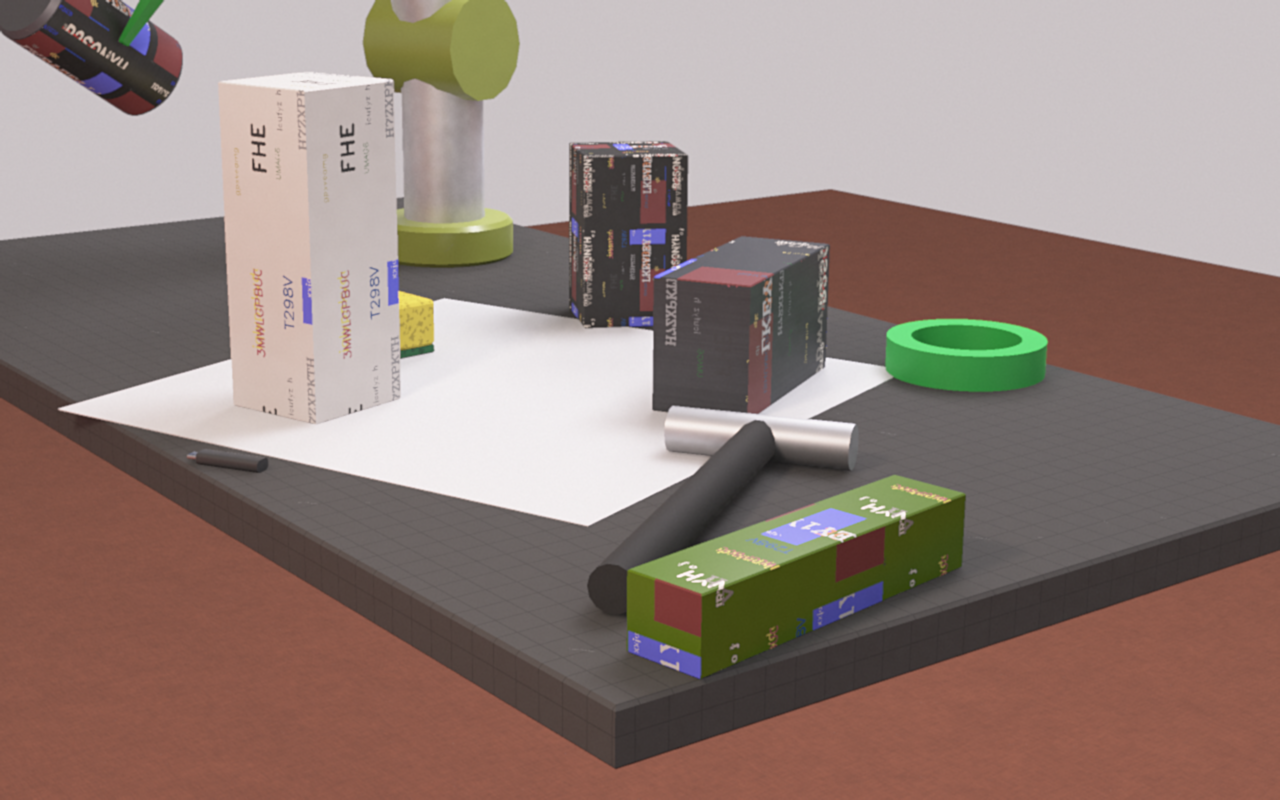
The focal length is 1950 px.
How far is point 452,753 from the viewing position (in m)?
2.749

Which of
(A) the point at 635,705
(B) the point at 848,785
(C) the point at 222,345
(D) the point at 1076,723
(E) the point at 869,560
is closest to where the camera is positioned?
(A) the point at 635,705

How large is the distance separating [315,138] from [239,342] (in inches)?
5.85

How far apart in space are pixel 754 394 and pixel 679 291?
0.080 meters

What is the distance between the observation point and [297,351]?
1198 millimetres

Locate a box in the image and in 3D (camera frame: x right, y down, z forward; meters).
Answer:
[311, 243], at (-0.198, -0.094, 1.174)

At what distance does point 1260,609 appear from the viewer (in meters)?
3.314

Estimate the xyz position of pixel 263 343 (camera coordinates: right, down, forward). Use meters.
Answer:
(-0.234, -0.035, 1.215)

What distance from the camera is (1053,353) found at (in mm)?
5050

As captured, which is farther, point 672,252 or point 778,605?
point 672,252

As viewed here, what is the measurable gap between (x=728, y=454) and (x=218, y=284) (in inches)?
26.74

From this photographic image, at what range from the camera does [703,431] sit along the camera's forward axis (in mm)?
1135

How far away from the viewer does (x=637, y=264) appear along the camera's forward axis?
4.768 feet

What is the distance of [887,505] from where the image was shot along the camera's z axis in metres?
0.940

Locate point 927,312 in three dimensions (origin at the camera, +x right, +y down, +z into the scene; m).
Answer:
(0.811, -0.247, 5.501)

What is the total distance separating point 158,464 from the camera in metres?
1.155

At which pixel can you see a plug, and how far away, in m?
[230, 460], 1.112 m

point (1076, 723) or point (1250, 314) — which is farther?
point (1250, 314)

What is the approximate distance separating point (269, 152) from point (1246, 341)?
4.423m
